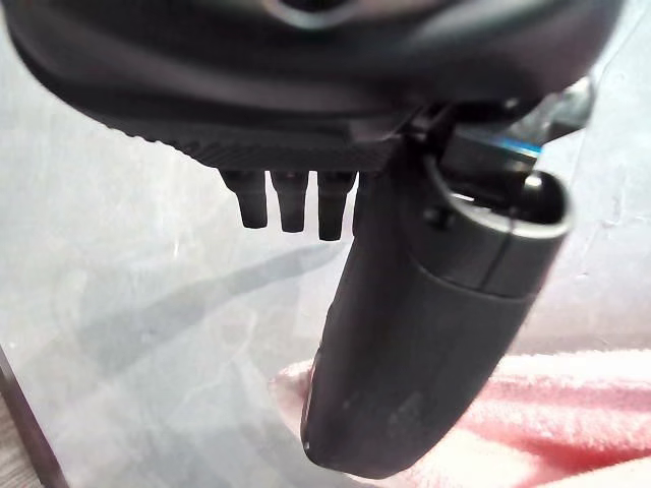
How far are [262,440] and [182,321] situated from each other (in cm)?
13.3

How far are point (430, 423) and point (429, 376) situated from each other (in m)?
0.02

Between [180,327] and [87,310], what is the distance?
6.18 inches

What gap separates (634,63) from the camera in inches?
5.31

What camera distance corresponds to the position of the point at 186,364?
0.30m

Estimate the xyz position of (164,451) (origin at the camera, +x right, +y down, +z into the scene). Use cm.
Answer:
(-18.6, 22.7, 35.1)

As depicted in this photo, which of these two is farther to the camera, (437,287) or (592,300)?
(592,300)

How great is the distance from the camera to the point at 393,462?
0.10 metres

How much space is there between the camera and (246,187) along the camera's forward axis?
0.12 meters

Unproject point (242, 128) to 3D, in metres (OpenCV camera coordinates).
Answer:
(-0.015, -0.022, 0.054)

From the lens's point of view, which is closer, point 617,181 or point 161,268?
point 617,181

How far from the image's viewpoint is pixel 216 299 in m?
0.27

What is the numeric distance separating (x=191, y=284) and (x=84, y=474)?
428mm

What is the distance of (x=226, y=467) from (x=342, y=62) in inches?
14.72

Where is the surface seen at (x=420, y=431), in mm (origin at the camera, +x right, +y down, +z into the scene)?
(27, 52, 89)

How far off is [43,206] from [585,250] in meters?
0.52

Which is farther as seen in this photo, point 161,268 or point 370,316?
point 161,268

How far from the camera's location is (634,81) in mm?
136

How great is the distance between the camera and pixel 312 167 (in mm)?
74

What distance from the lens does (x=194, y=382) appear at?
305mm

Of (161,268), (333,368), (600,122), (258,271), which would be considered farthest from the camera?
(161,268)

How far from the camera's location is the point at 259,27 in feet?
0.13

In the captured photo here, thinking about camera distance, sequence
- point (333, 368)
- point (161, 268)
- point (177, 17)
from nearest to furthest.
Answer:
point (177, 17)
point (333, 368)
point (161, 268)
